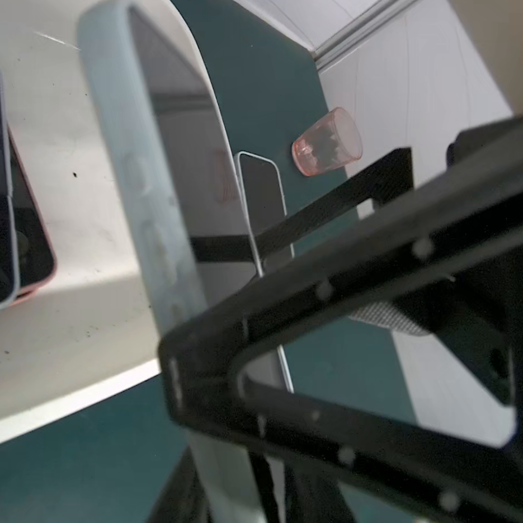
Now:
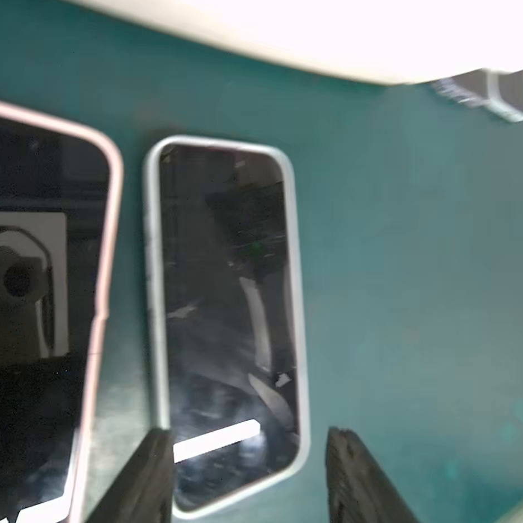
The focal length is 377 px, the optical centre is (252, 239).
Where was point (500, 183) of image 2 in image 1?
hidden
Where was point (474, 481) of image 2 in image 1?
out of view
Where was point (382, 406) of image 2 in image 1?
out of view
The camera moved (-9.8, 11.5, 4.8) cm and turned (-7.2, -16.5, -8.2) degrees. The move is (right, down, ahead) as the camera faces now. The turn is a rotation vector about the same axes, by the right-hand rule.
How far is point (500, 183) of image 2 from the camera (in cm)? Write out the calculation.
Match in image 1: hidden, so can't triangulate
Depth ≈ 34.9 cm
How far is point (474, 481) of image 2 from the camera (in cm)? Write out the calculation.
Match in image 1: out of view, so can't triangulate
Depth ≈ 27.9 cm
